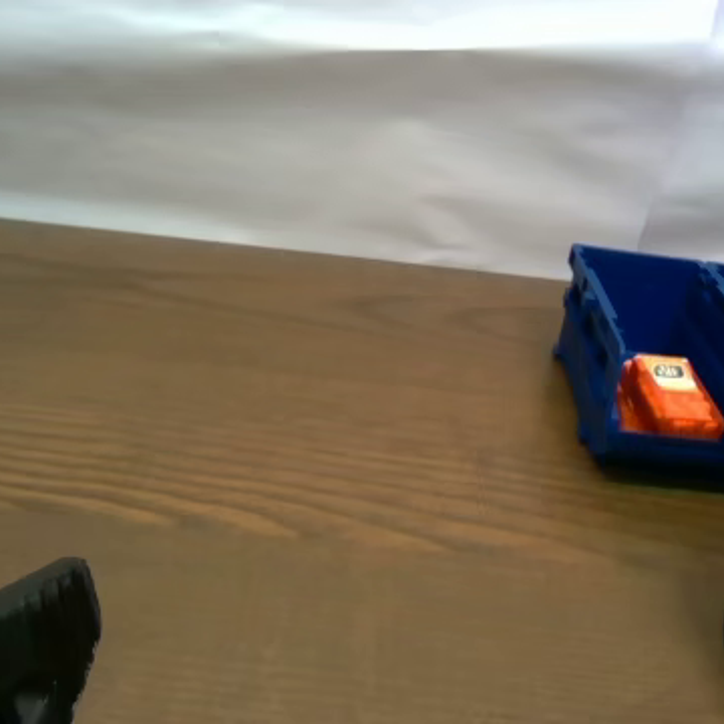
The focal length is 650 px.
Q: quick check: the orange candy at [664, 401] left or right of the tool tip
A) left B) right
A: B
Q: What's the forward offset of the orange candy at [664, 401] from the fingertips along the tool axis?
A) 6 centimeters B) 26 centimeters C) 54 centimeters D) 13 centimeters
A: B
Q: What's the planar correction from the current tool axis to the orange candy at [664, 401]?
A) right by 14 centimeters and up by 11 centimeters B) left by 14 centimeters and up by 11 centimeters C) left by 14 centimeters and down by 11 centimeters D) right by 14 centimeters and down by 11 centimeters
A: D
